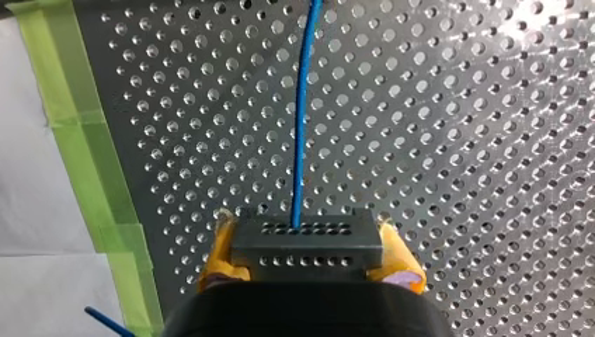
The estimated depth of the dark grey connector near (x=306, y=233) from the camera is 123 mm.
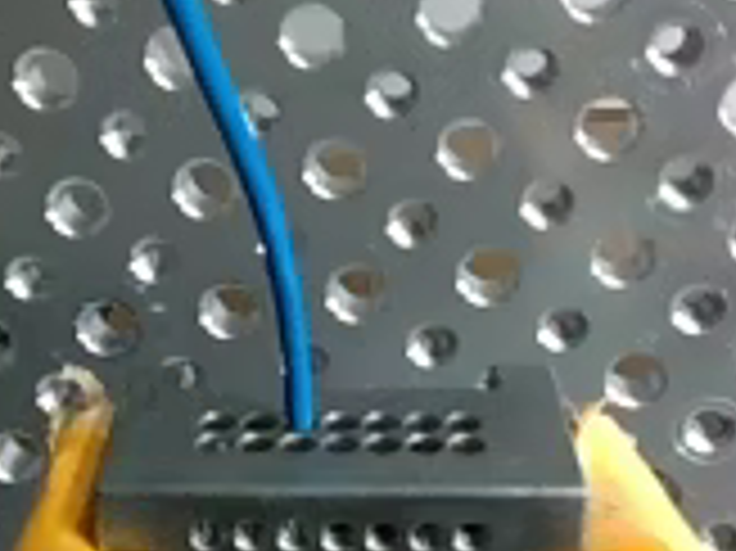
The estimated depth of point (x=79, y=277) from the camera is 209 mm.
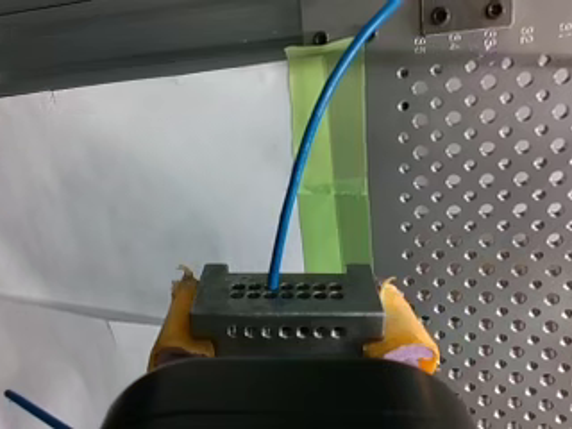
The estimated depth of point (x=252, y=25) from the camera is 363 mm.
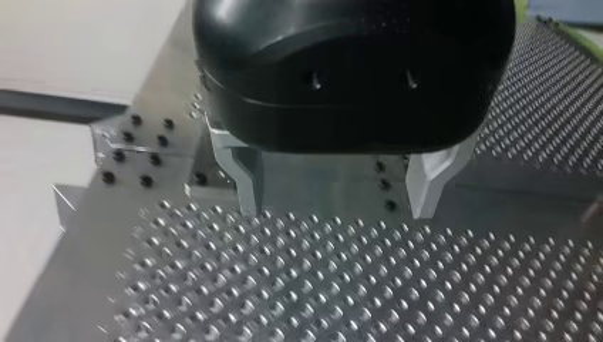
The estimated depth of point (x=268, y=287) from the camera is 299 mm.
